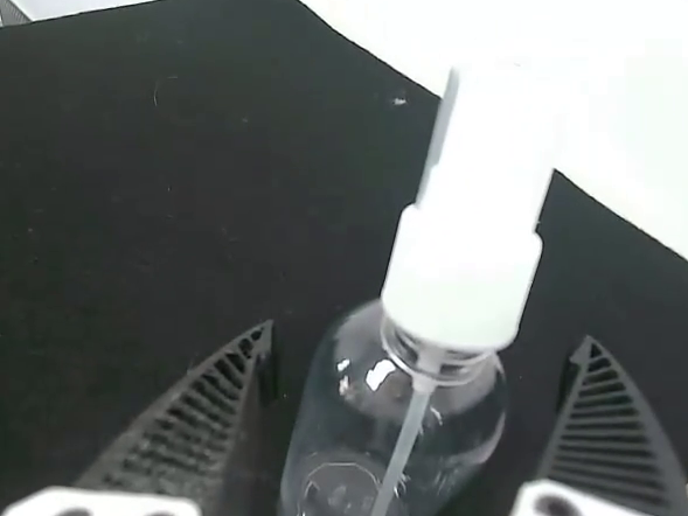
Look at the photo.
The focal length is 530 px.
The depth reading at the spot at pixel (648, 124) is 0.313 m.
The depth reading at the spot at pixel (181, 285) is 0.222 m.
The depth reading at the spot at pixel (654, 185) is 0.324 m.
